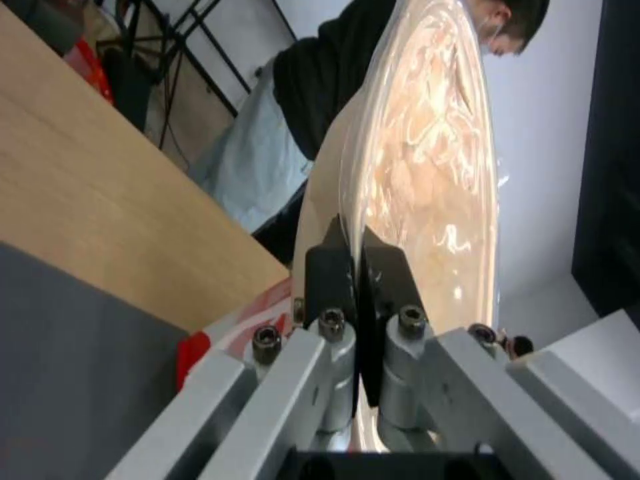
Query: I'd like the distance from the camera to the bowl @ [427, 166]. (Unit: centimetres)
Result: 19.1 centimeters
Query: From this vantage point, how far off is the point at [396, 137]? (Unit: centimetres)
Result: 18.0 centimeters
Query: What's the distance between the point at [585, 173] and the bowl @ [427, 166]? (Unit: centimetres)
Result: 479.3 centimeters
